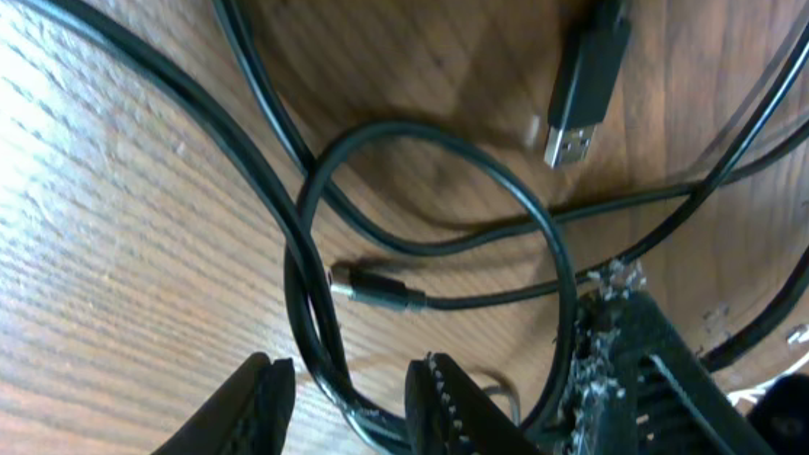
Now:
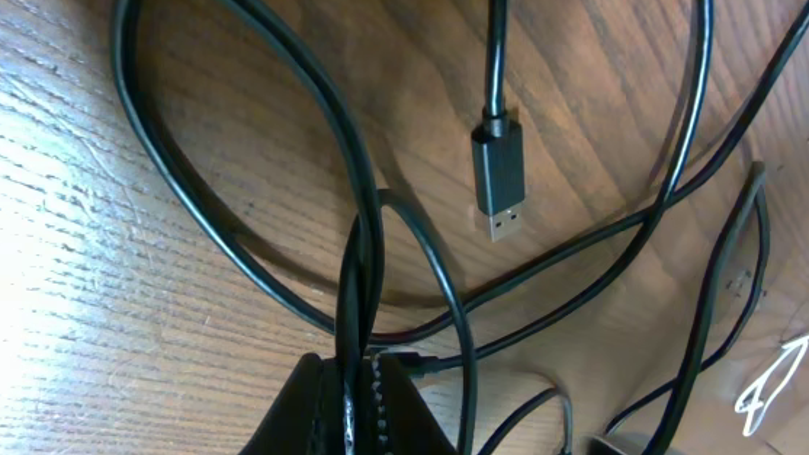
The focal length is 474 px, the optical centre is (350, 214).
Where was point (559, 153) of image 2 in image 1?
[633, 91]
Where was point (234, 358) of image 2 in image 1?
[198, 216]
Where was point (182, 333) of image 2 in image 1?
[143, 156]
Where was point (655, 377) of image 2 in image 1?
hidden
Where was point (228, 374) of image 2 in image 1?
[185, 235]
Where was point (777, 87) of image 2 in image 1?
out of view
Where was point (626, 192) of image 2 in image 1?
[670, 171]
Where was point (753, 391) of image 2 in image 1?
hidden
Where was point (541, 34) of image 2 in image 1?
out of view
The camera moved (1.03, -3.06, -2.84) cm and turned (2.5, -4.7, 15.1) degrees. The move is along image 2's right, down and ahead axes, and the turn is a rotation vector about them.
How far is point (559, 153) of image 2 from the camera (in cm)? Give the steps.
Match in image 1: (633, 91)
Lens distortion: small
With the camera's turn undone = (633, 91) rotated by (-2.5, 4.7, -15.1) degrees = (642, 30)
Parallax in y = 30 - 153 = -123 px
Pixels from centre = 30 - 214 = -184 px
Depth = (focal length * move down - pixels from centre * move ahead) / parallax = (474 * (-3.06) - (-184) * (-2.84)) / (-123) = (-1450.44 - 522.56) / (-123) = -1973 / (-123) = 16.0 cm
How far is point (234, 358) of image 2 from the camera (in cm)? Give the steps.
Match in image 1: (198, 216)
Lens distortion: small
With the camera's turn undone = (198, 216) rotated by (-2.5, 4.7, -15.1) degrees = (247, 270)
Parallax in y = 270 - 358 = -88 px
Pixels from centre = 270 - 214 = 56 px
Depth = (focal length * move down - pixels from centre * move ahead) / parallax = (474 * (-3.06) - 56 * (-2.84)) / (-88) = (-1450.44 - (-159.04)) / (-88) = -1291.4 / (-88) = 14.7 cm
